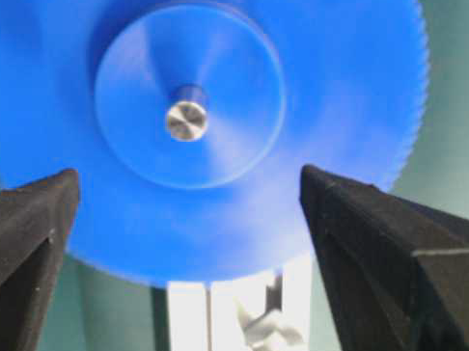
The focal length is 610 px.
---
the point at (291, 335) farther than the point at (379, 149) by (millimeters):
55
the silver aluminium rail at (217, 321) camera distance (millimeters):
272
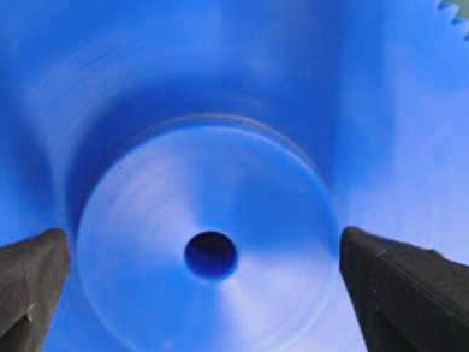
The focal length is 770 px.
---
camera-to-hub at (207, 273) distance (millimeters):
175
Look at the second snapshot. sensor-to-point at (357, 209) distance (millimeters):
180
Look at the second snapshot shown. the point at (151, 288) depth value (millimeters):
173
